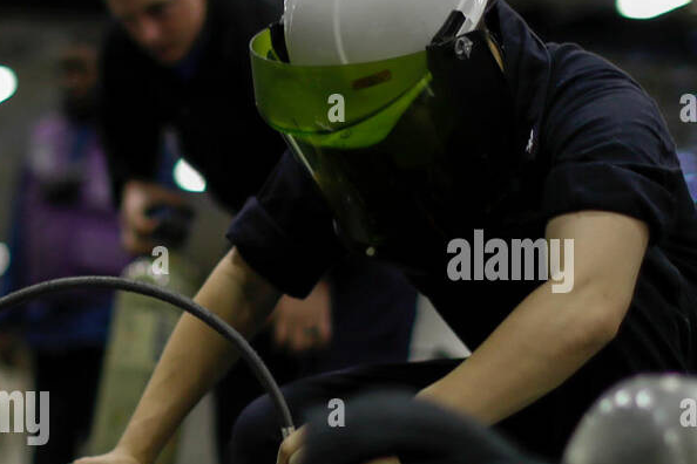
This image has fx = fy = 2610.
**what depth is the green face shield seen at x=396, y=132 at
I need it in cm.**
Roughly 288.0 cm.

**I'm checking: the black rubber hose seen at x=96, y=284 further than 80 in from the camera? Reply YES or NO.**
YES

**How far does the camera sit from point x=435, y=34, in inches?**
Roughly 114.8 in from the viewpoint.

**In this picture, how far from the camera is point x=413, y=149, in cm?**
Point x=413, y=149 sits about 290.1 cm away.

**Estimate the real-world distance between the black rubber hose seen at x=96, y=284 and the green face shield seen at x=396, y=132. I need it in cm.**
Looks like 38.3 cm.

